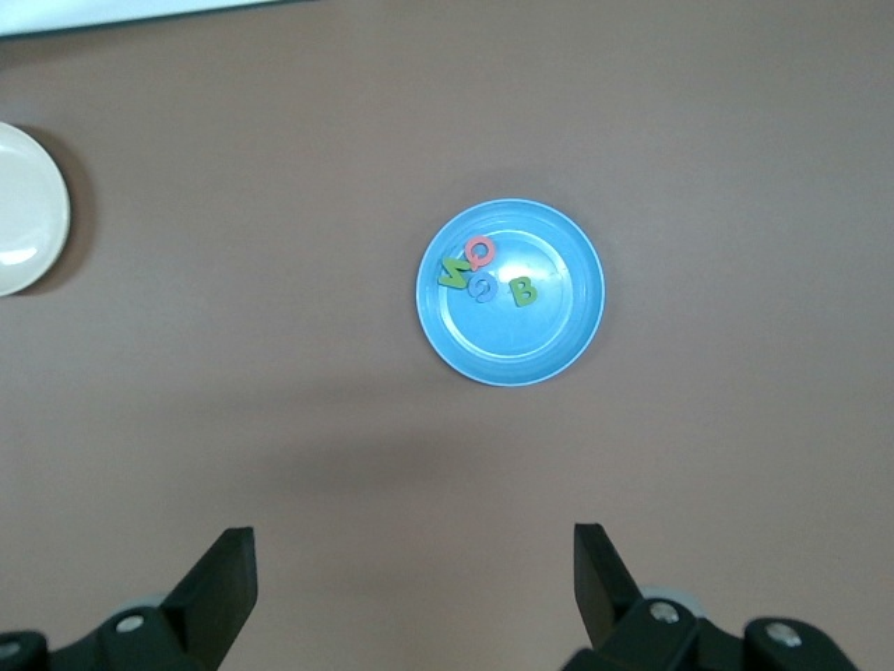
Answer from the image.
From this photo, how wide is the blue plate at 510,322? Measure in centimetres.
19.7
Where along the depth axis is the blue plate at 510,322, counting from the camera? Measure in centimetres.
58.8
